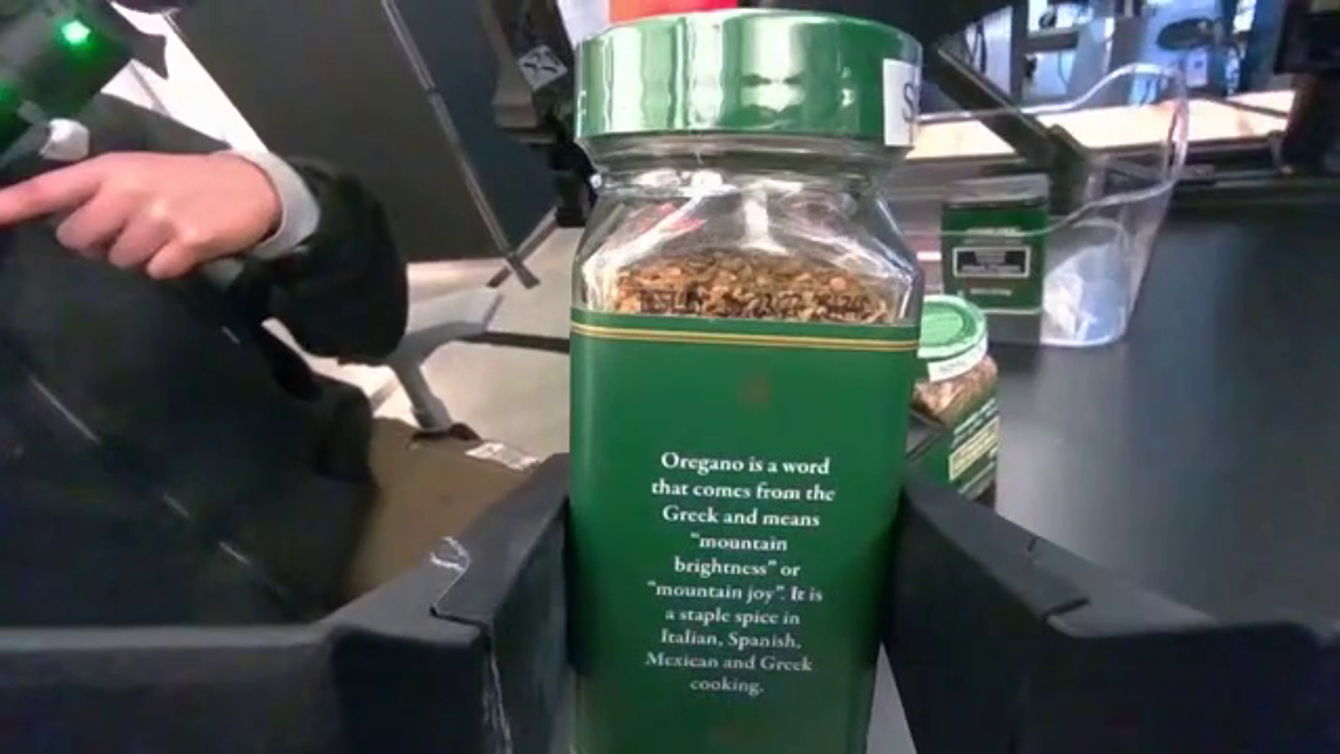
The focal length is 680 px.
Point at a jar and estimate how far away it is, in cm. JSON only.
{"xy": [744, 378], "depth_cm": 7.8}
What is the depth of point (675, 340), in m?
0.078
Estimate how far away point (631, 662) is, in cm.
8.5
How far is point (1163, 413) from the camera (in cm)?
35.2
